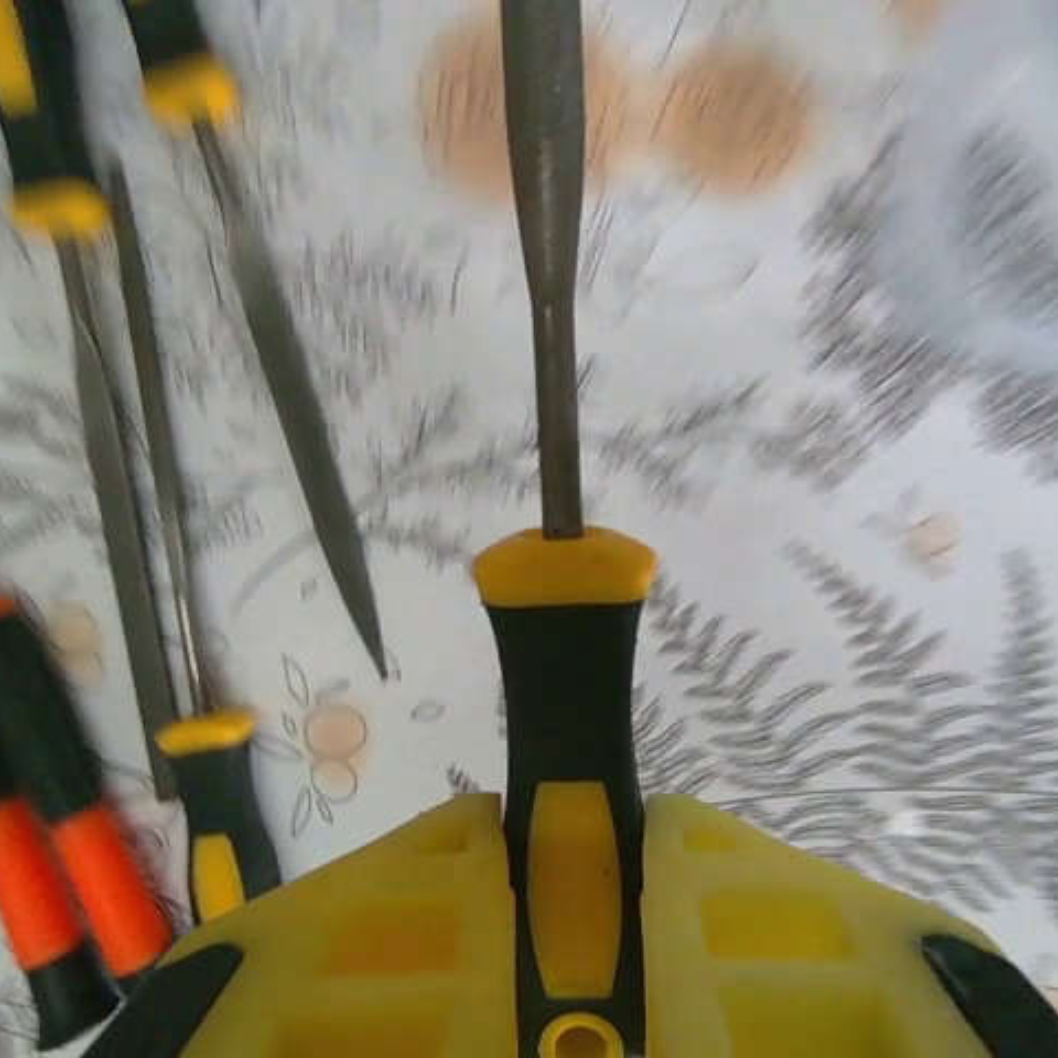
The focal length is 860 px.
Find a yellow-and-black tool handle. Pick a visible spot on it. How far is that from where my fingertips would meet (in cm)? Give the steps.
Where the fingertips would meet: at (583, 844), depth ≈ 9.4 cm
Yellow-and-black tool handle: at (23, 49), depth ≈ 15.4 cm
Ahead = object depth - fingertip depth = 15.4 - 9.4 = 6.0 cm
Right of the fingertips ≈ -10.1 cm
Down from the fingertips ≈ -12.2 cm
Straight-line distance = sqrt(ahead^2 + right^2 + down^2) = sqrt(6.0^2 + (-10.1)^2 + (-12.2)^2) = 16.9 cm
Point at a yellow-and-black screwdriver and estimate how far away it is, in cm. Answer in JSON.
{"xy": [563, 585], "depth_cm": 8.1}
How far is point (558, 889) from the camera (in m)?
0.08
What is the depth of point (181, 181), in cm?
16.9
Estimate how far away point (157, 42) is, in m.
0.16
